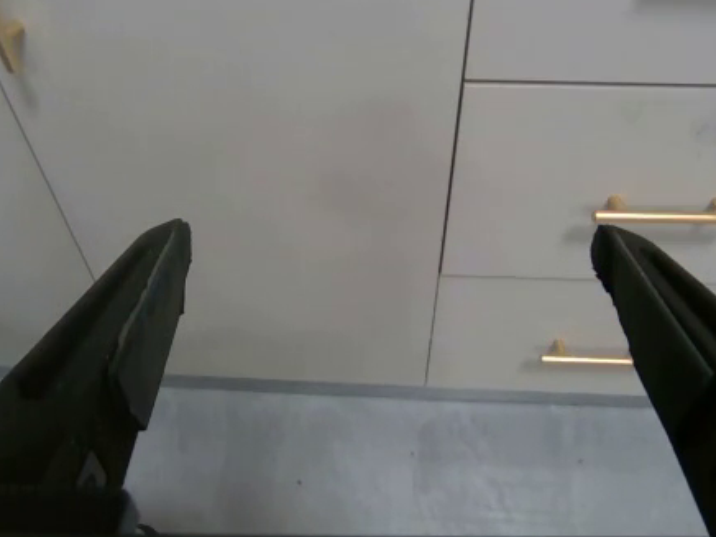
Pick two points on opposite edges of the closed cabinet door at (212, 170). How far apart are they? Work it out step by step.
Physical size ≈ 36.4 cm
Edges: (45, 170), (447, 170)
Size in the image = 447 - 45 = 402 px
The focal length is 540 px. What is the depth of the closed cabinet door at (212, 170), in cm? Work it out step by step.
Distance from the camera = focal length * physical size / size in the image = 540 * 36.4 / 402 = 48.9 cm
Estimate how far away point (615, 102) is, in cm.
41.2
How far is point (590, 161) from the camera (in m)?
0.448
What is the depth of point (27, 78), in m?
0.426
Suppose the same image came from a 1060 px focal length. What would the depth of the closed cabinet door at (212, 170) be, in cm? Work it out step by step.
Distance from the camera = focal length * physical size / size in the image = 1060 * 36.4 / 402 = 96.0 cm
